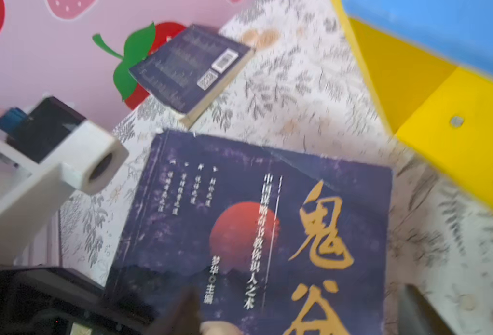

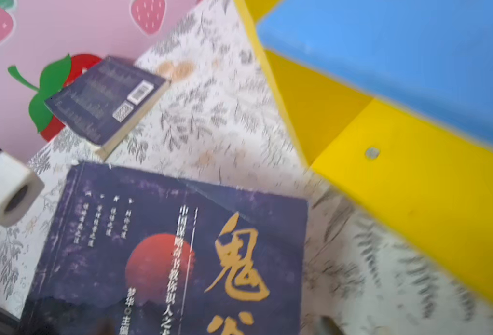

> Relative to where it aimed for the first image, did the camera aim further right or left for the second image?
Right
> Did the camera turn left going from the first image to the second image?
No
